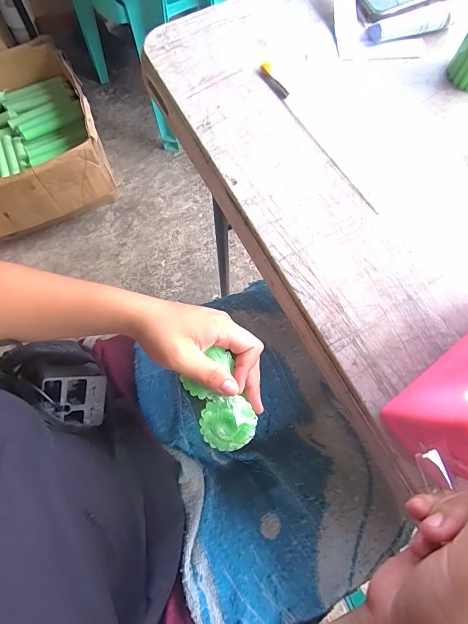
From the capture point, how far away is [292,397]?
47.7 centimetres

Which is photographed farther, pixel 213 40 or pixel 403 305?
pixel 213 40

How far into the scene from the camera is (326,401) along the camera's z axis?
499 millimetres

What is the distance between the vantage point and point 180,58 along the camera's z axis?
0.39 meters

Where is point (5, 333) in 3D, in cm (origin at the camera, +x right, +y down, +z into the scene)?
(-20.8, 2.0, 31.8)

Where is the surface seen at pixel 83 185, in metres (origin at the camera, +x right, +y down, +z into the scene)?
(-0.430, -0.361, 1.017)

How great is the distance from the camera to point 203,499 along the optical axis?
399 millimetres

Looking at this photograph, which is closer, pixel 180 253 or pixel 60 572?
pixel 60 572

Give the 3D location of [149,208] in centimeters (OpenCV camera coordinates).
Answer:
(-27.9, -33.7, 116.1)

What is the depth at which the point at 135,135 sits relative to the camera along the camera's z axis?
4.105 feet

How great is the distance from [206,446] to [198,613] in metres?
0.17

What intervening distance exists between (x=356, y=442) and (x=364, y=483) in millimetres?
56

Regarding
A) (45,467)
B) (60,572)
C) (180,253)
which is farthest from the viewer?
(180,253)

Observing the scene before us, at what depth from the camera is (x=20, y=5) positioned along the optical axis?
3.738 ft

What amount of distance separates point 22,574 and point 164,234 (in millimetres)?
1038

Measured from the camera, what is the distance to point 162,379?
42.1cm

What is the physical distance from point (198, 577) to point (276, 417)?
19.9cm

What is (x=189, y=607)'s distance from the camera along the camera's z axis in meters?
0.35

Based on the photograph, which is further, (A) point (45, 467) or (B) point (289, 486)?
(B) point (289, 486)

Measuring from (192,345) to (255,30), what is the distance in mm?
366

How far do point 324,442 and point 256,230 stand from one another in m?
0.29

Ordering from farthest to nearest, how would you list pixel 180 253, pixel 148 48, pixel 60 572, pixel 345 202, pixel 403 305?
pixel 180 253, pixel 148 48, pixel 345 202, pixel 403 305, pixel 60 572

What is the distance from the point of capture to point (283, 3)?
41.4cm
